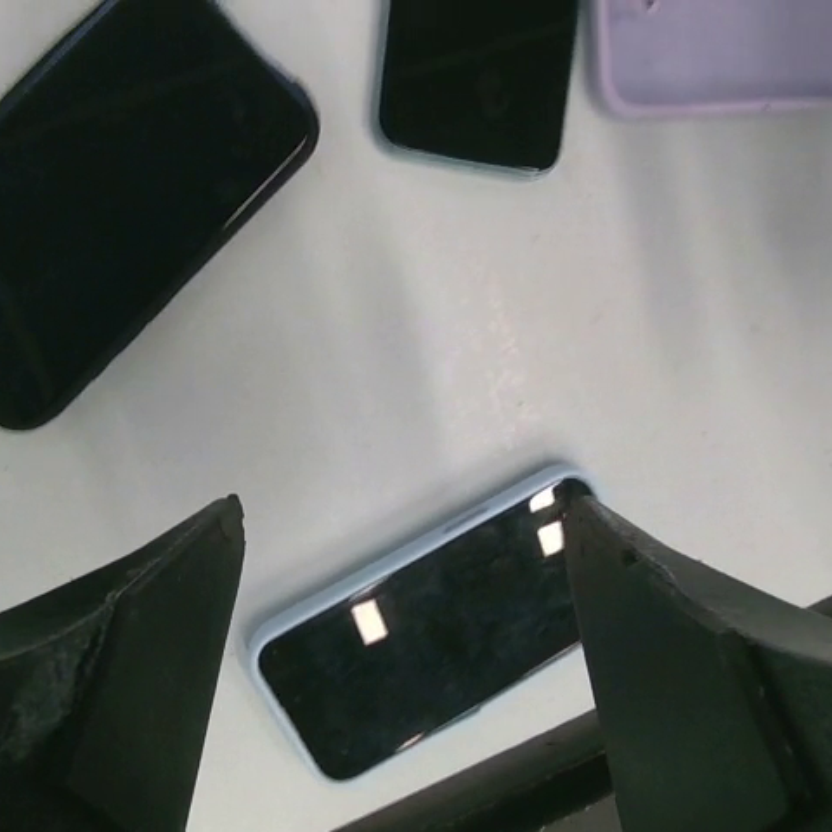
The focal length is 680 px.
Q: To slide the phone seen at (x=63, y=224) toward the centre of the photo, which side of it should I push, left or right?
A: Left
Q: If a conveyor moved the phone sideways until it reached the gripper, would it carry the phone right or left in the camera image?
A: Right
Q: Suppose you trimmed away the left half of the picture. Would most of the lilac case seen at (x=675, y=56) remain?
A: Yes
